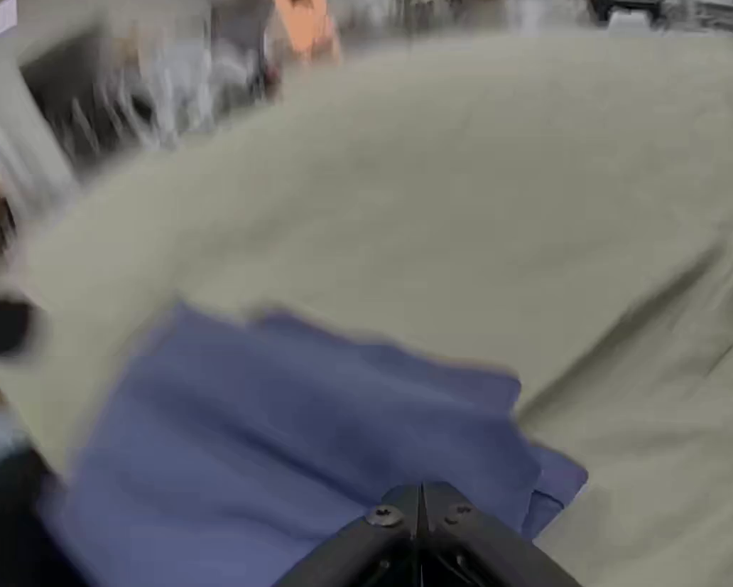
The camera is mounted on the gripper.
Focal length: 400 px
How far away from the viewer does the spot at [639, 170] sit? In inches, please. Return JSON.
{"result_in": 10.5}
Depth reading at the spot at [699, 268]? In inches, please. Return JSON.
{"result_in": 7.1}
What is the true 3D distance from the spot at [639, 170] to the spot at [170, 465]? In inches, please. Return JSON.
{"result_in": 14.7}
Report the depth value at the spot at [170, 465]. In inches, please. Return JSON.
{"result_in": 6.5}
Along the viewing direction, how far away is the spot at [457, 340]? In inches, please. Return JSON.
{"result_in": 8.0}
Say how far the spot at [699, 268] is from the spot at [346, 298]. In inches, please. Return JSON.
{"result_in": 8.6}
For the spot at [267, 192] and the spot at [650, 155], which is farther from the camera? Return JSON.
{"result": "spot at [267, 192]"}
